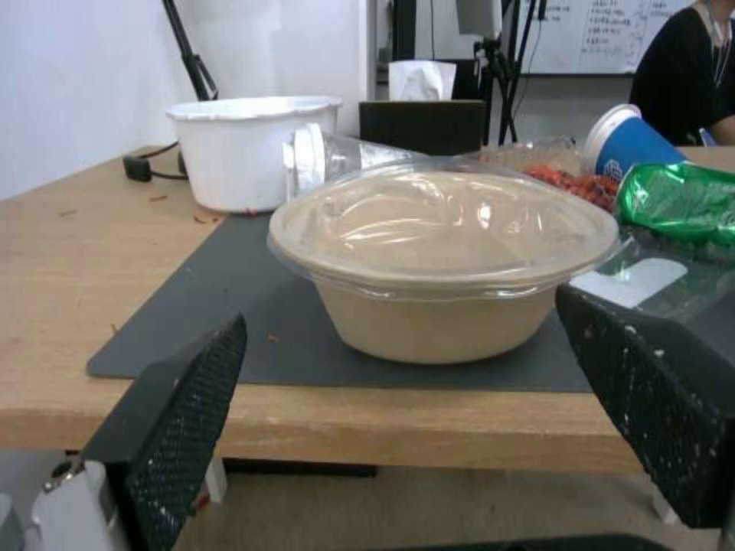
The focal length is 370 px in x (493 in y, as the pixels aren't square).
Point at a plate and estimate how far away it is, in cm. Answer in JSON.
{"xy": [444, 252], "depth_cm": 26.2}
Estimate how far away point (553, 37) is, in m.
2.268
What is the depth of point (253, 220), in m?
0.440
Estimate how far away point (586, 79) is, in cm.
251.1
